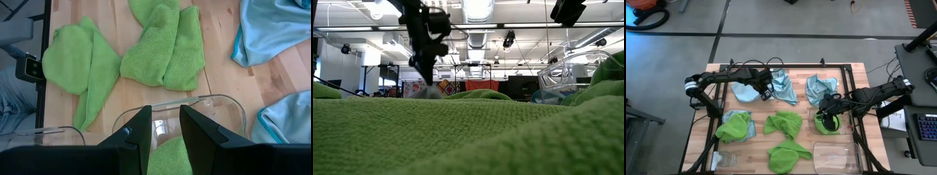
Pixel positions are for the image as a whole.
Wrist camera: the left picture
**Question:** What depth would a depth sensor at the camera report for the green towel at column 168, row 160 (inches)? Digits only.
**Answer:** 9.0

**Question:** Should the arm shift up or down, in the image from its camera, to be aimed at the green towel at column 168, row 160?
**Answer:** down

